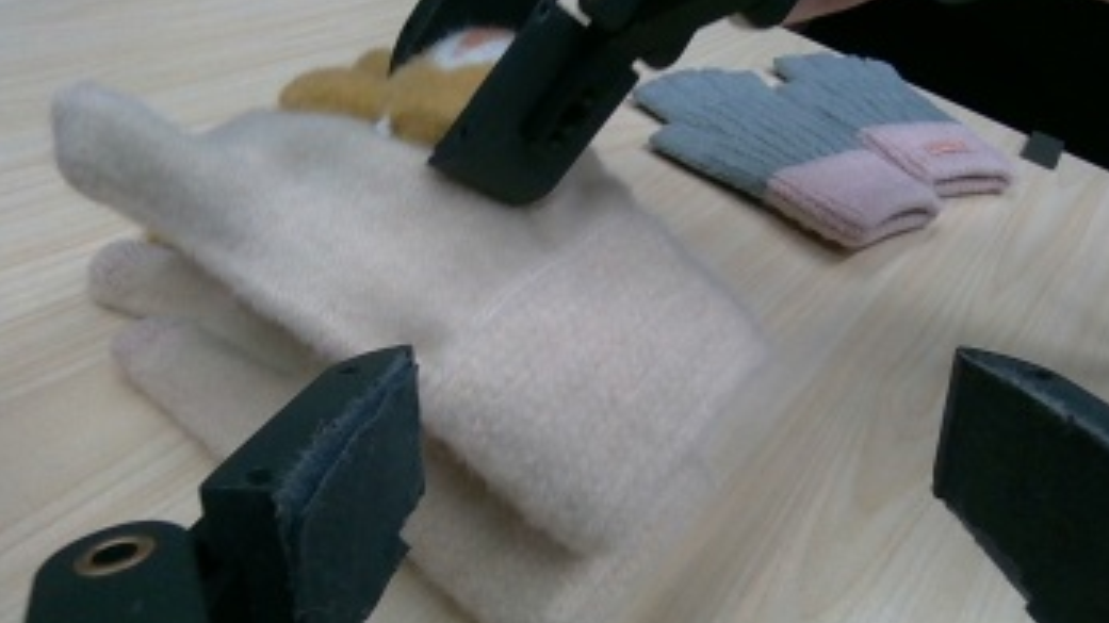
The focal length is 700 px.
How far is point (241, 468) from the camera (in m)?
0.066
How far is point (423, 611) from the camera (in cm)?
16.5
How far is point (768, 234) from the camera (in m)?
0.308
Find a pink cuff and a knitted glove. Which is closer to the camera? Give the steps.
Pink cuff: pixel (842, 193), depth: about 30.4 cm
Knitted glove: pixel (851, 91), depth: about 41.7 cm
Depths: 30.4 < 41.7
Closer: pink cuff
